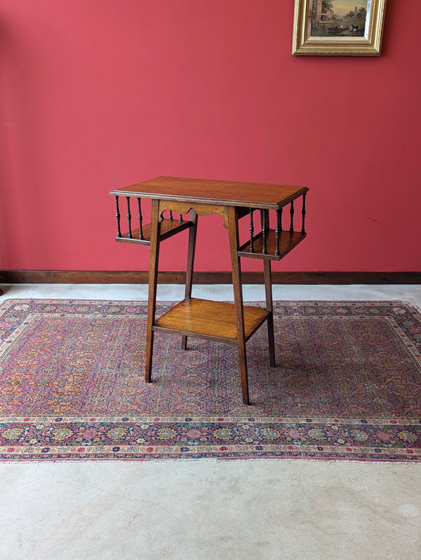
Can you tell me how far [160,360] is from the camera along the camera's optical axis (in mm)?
3287

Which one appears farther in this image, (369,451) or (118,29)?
(118,29)

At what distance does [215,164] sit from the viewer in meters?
4.32

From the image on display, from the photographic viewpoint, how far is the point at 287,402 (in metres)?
2.83

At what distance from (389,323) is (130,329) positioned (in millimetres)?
1814

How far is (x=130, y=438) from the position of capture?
8.36 feet

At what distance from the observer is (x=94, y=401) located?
9.36ft

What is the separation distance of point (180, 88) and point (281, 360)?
7.50 feet

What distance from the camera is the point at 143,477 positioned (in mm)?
2287

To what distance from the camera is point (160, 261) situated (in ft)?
15.0

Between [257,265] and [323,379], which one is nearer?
[323,379]

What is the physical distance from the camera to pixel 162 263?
15.0 feet

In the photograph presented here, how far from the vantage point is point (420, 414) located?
2719mm

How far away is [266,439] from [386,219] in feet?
8.34

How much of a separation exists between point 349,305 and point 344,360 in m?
0.89

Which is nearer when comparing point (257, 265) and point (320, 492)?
point (320, 492)

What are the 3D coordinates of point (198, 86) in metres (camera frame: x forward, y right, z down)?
(4.16, -0.09, -1.51)

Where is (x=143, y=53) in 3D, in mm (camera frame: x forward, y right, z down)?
(4098, -515, -1740)

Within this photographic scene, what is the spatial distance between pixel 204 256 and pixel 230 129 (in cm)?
106

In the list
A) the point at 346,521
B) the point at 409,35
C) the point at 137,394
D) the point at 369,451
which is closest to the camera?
the point at 346,521

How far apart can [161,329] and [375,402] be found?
1199mm

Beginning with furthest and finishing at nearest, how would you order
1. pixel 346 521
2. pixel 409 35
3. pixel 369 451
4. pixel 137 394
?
1. pixel 409 35
2. pixel 137 394
3. pixel 369 451
4. pixel 346 521

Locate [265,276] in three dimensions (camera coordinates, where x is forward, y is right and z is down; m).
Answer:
(3.03, 0.31, -0.02)
